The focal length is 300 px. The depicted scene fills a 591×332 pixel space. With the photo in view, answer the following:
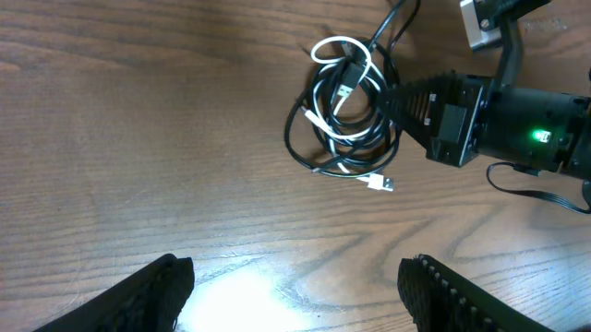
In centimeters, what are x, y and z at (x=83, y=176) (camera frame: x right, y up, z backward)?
(-17.3, -0.8, -24.0)

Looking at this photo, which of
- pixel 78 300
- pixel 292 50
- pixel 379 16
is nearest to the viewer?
pixel 78 300

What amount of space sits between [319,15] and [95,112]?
0.23 meters

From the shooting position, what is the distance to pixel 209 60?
27.2 centimetres

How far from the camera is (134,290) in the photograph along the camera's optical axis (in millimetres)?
70

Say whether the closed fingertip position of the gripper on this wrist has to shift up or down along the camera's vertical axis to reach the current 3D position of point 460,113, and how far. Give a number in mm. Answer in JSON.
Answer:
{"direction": "up", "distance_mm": 72}

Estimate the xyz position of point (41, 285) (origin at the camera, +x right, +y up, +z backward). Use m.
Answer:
(-0.198, -0.092, -0.229)

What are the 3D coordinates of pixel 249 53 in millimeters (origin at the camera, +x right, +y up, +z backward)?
(-45, 106, -283)

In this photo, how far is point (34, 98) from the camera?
232mm

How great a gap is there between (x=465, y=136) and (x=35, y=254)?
1.105ft

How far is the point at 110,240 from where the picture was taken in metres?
0.24

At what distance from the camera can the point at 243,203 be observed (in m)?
0.28

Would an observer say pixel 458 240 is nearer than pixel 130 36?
No

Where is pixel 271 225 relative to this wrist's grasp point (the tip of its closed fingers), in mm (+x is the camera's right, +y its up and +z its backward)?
(-24, -22, -188)

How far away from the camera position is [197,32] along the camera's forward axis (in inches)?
10.61

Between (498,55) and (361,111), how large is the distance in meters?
0.21

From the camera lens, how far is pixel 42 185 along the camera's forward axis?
0.759ft

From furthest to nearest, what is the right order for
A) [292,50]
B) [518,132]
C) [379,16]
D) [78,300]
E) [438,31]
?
[438,31] → [379,16] → [292,50] → [78,300] → [518,132]

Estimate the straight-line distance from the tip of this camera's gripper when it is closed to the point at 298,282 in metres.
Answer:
0.21

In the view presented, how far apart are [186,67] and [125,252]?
0.17m

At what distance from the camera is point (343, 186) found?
306 millimetres

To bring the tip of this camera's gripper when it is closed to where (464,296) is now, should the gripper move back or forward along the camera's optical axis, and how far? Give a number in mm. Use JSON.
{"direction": "back", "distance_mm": 27}

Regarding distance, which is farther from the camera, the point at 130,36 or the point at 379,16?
the point at 379,16

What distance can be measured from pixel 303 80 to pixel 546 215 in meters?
0.37

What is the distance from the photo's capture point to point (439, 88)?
9.56 inches

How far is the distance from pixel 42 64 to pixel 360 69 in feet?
0.89

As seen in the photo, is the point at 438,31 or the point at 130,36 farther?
the point at 438,31
